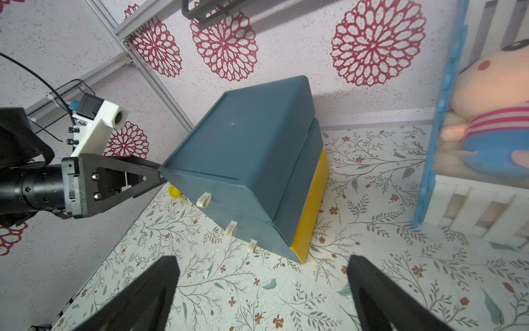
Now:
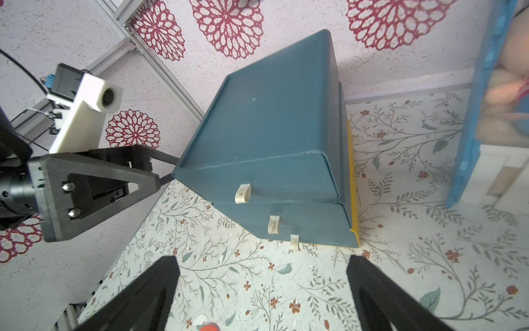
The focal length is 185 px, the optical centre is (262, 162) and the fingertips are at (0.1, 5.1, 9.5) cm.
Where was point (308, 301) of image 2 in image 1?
[291, 316]
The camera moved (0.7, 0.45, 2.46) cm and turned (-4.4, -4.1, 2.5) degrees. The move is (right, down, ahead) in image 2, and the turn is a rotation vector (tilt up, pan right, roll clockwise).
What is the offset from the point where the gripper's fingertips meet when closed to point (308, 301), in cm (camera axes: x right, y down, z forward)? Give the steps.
In image 1: (291, 316)
Lens distortion: small
With the camera's turn undone = (291, 316) rotated by (4.4, 4.1, -2.5) degrees = (309, 294)
Parallax in y = 294 − 301 = -7 px, too small to triangulate
Estimated depth ≈ 28.0 cm
Right of the camera ≈ 7.1 cm
Down from the camera ≈ 19.7 cm
From the fingertips = (right, down, depth) − fingertips = (7.1, 19.7, 28.0) − (0.1, 5.1, 9.5) = (7.0, 14.6, 18.5) cm
Between the fingers? no
